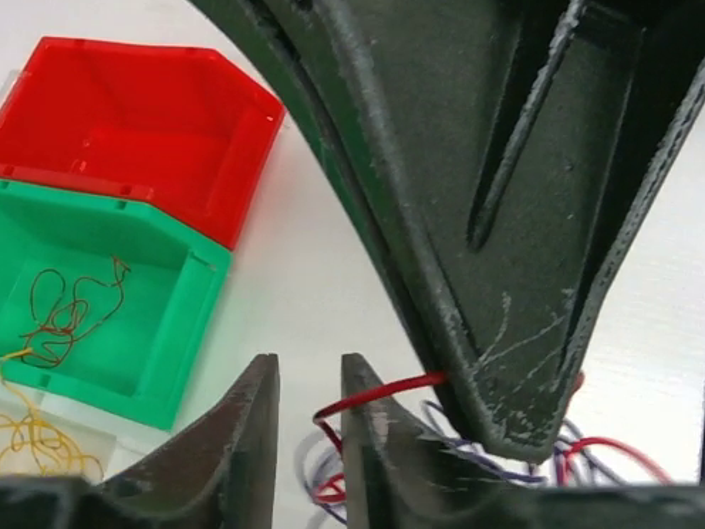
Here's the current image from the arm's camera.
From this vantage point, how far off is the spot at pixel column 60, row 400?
Close to 0.317 m.

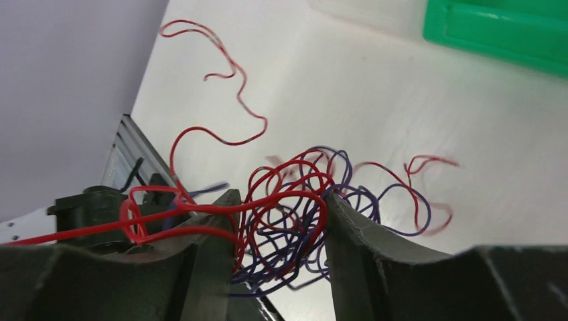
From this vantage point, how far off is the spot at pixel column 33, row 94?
Close to 0.513 m.

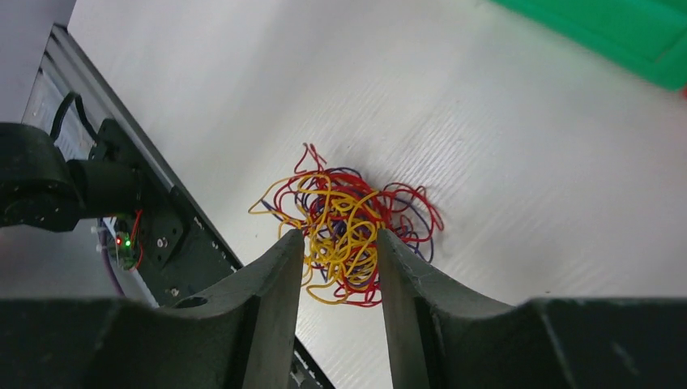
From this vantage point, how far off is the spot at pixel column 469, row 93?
Close to 0.227 m.

